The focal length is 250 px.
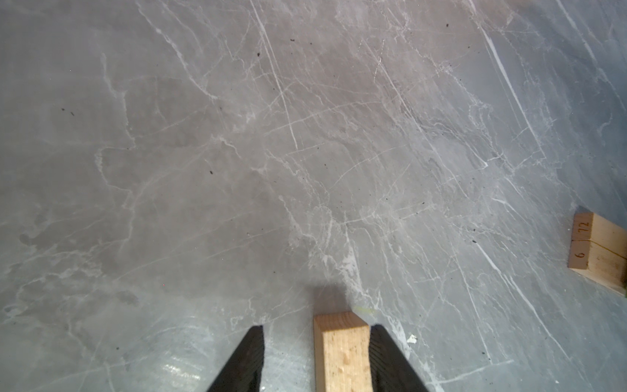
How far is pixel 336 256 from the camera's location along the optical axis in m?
0.182

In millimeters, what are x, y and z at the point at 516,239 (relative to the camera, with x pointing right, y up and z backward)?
(178, -35, -215)

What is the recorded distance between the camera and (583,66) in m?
0.265

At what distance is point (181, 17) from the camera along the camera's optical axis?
0.186 meters

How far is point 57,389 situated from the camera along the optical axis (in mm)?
141

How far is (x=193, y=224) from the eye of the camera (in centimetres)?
16.7

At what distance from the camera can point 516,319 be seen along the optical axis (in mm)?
204

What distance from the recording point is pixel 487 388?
190mm

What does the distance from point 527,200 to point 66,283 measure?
0.351 metres

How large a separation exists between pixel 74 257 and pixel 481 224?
0.958ft

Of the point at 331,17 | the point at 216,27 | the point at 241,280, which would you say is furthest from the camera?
the point at 331,17

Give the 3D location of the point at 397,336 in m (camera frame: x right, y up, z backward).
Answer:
(0.062, -0.096, -0.183)

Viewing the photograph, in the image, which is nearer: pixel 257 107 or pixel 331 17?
pixel 257 107

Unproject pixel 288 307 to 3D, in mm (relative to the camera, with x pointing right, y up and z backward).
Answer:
(-17, -71, -171)

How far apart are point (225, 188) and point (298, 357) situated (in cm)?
11.8

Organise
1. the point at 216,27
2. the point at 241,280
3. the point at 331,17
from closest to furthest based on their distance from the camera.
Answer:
1. the point at 241,280
2. the point at 216,27
3. the point at 331,17

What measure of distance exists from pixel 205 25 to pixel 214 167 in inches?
4.01

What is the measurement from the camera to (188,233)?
0.544 feet

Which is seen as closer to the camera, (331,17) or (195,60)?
(195,60)

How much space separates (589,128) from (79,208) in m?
0.445

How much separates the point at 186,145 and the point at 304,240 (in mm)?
102

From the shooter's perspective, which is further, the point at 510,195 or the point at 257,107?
the point at 510,195

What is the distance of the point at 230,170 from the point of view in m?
0.177
